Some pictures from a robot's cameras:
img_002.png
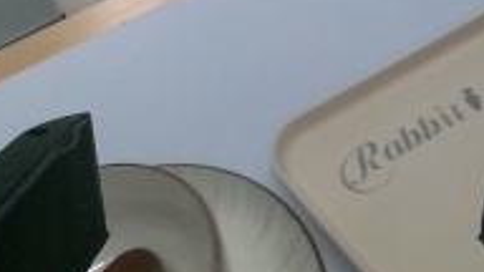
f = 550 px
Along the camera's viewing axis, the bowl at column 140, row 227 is 0.248 meters out.
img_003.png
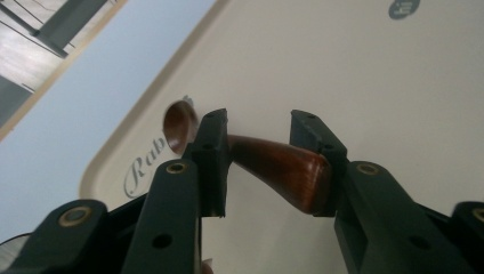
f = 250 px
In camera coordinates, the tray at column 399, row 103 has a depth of 0.151 meters.
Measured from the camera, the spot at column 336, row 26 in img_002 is 0.406 meters away.
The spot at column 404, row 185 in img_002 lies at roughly 0.285 meters from the camera.
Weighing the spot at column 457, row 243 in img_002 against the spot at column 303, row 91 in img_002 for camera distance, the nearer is the spot at column 457, row 243 in img_002.
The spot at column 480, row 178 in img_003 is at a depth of 0.119 meters.
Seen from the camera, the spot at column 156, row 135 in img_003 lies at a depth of 0.223 meters.
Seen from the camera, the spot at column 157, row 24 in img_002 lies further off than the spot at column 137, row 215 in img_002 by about 0.221 meters.
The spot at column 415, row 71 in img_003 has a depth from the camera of 0.156 meters.
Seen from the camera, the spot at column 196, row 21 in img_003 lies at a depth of 0.292 meters.
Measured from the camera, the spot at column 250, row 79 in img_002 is 0.385 meters away.
